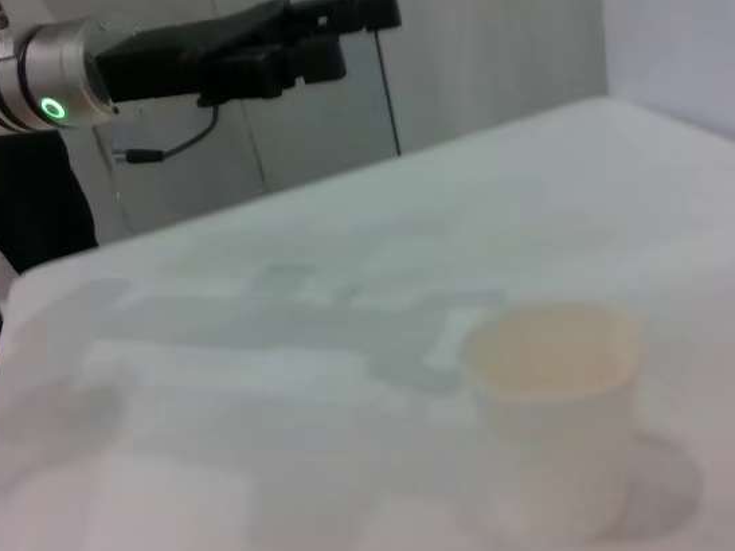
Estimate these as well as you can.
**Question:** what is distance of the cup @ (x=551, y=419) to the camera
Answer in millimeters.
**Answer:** 356 mm

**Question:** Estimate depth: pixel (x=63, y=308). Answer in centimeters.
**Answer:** 64.4 cm

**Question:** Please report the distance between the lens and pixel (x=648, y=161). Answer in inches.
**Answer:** 26.8 in

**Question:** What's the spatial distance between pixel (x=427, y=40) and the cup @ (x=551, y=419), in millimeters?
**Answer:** 1597 mm

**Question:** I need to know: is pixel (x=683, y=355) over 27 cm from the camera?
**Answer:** Yes

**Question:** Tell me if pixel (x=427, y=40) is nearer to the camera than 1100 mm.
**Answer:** No

